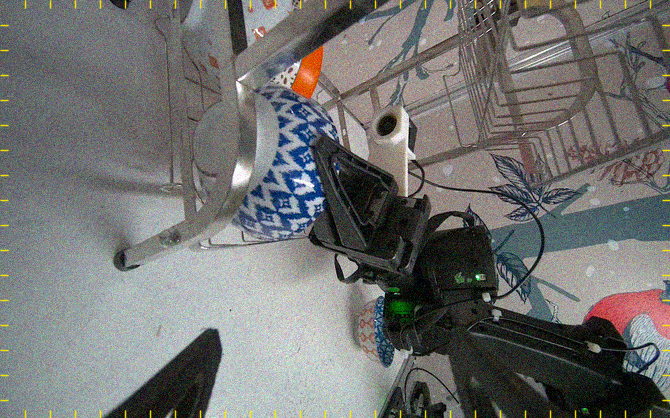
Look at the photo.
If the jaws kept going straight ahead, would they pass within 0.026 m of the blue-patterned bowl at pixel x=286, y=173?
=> No
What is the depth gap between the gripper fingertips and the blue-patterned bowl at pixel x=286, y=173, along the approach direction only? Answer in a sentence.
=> To be level with the blue-patterned bowl at pixel x=286, y=173, the gripper must still advance 0.074 m.
